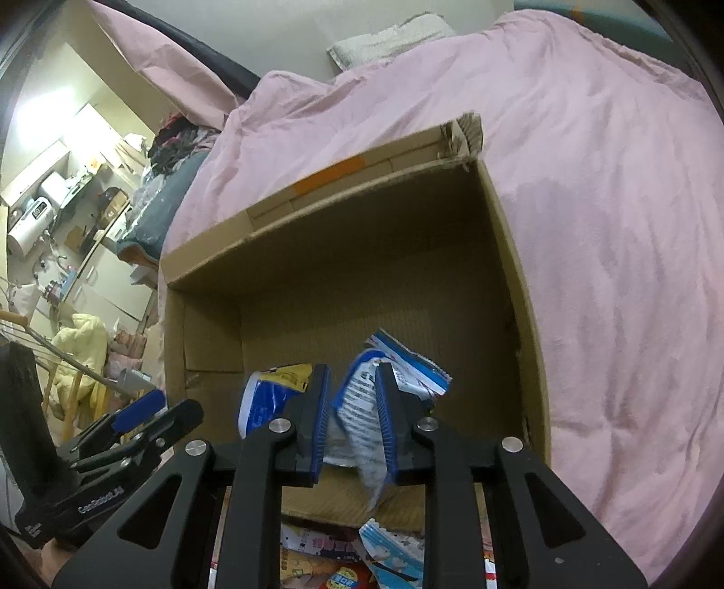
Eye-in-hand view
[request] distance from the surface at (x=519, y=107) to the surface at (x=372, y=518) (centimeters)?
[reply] about 53.6 cm
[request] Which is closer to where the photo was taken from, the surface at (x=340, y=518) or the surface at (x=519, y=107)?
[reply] the surface at (x=340, y=518)
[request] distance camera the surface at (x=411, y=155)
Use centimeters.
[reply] about 27.9 cm
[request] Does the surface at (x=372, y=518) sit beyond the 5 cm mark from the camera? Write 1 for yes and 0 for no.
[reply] 1
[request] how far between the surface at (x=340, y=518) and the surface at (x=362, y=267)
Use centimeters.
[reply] about 19.7 cm
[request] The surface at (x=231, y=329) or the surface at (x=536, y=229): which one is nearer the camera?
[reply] the surface at (x=536, y=229)
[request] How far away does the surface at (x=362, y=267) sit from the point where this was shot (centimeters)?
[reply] about 24.7 cm
